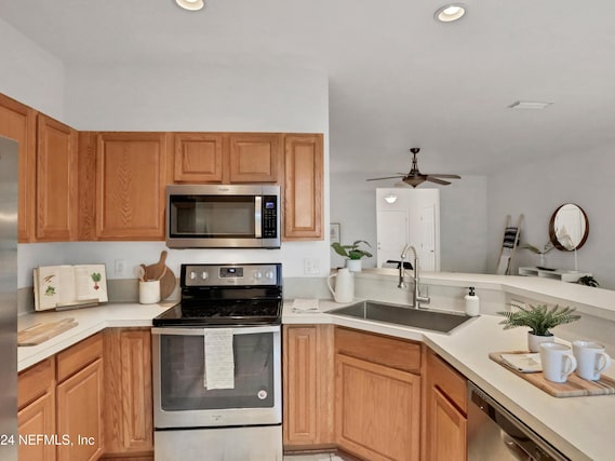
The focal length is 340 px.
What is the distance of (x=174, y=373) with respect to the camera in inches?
76.6

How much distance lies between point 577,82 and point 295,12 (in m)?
2.25

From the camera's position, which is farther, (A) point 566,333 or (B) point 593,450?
(A) point 566,333

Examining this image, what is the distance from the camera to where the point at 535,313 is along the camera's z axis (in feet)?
4.29

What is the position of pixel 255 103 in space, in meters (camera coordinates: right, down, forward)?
(-0.38, -0.93, 2.48)

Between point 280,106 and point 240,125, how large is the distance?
325 mm

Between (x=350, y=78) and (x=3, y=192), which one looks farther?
(x=350, y=78)

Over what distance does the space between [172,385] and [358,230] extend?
4.92 m

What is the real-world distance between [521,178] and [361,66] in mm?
4578

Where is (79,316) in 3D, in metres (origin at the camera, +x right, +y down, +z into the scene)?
(-1.34, 0.51, 2.05)

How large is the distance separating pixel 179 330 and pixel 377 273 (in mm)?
1393

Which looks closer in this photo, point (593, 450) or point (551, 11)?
point (593, 450)

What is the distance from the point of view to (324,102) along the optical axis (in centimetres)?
246

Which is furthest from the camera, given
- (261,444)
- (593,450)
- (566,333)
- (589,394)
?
(261,444)

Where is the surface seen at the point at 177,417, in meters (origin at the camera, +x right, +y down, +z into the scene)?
(-0.73, 1.05, 1.93)

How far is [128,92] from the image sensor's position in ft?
8.09

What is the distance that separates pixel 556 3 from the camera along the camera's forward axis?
1.64 metres

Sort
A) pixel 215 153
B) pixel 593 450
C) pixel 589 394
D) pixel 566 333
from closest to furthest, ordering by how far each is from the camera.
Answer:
pixel 593 450
pixel 589 394
pixel 566 333
pixel 215 153

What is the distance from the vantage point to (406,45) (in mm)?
2053

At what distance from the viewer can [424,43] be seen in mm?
2025

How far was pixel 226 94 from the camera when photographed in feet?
8.13

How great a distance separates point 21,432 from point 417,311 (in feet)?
6.69

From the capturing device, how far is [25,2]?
5.86ft
